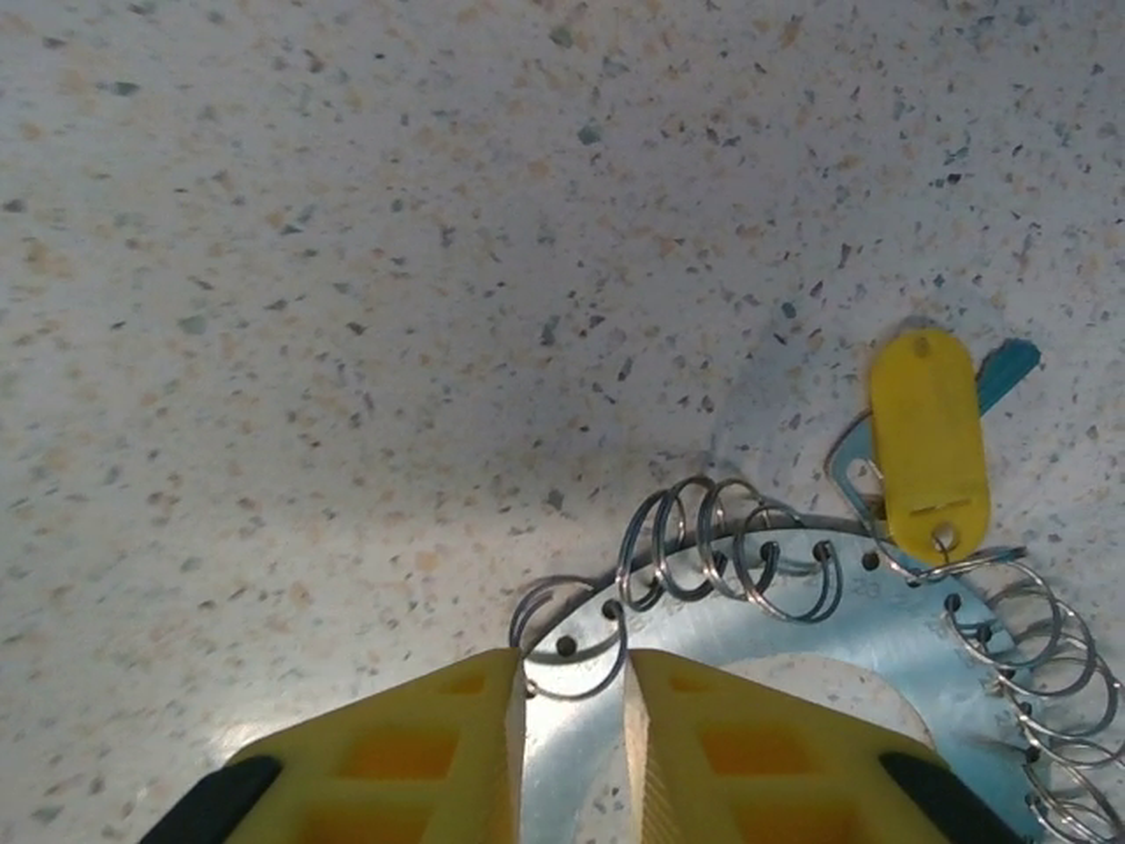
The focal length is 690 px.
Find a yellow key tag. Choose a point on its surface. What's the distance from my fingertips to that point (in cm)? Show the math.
Where the fingertips would meet: pixel (575, 684), depth ~ 9.3 cm
Yellow key tag: pixel (923, 382), depth ~ 13.8 cm
Forward = object depth - fingertip depth = 13.8 - 9.3 = 4.5 cm
Right of the fingertips ~ 7.1 cm
Down from the fingertips ~ -4.4 cm
Distance = sqrt(forward**2 + right**2 + down**2) = sqrt(4.5**2 + 7.1**2 + (-4.4)**2) = 9.5 cm
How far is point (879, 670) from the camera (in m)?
0.149
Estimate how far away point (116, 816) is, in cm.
12.8
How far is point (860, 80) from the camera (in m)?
0.131
